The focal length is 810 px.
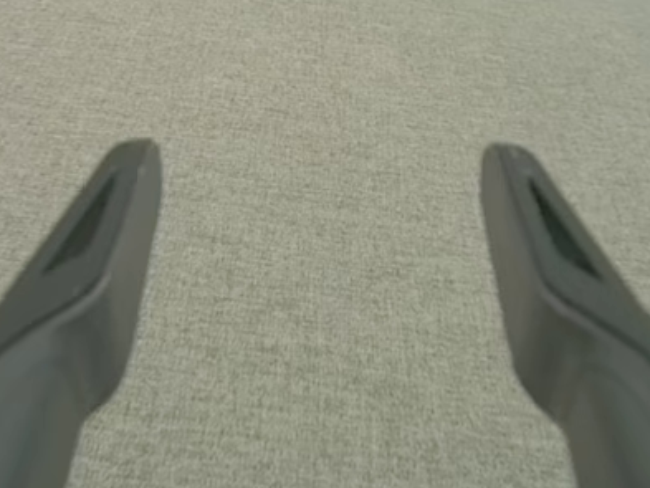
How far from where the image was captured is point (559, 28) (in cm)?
38.9

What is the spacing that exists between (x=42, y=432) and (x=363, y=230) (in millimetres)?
190

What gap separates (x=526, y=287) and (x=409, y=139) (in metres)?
0.213

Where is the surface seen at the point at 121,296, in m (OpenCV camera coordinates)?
(-0.022, 0.005, 0.087)

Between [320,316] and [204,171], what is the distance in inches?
2.67

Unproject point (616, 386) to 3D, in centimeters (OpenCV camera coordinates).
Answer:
(2.6, 1.2, 7.5)

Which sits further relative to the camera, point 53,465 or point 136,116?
point 136,116

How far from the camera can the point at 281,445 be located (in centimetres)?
20.7

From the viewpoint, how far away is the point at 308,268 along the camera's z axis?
245 millimetres

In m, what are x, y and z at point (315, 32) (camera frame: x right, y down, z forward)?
(-0.004, -0.093, 0.343)

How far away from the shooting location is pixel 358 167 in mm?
279

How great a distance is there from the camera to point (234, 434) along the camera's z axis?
20.7 centimetres

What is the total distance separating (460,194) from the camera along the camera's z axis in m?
0.278

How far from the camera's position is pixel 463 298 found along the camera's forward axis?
0.809ft

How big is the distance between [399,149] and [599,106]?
0.100 meters

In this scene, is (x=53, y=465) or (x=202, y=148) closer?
(x=53, y=465)

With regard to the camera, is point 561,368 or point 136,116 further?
point 136,116

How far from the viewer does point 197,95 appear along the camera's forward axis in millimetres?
295

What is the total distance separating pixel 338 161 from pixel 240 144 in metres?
0.035

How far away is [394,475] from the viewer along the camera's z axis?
207mm

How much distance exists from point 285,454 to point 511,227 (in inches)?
5.05
